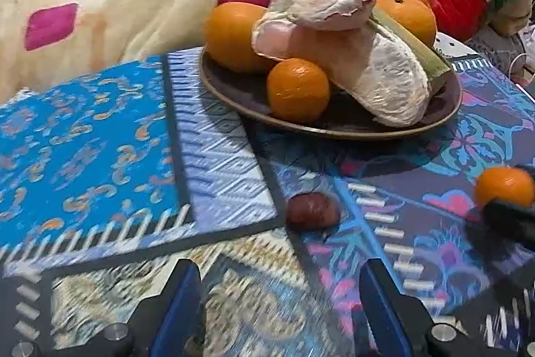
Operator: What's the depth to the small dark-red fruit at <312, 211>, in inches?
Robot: ~6.0 inches
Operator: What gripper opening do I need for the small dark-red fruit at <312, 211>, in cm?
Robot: ~2.6 centimeters
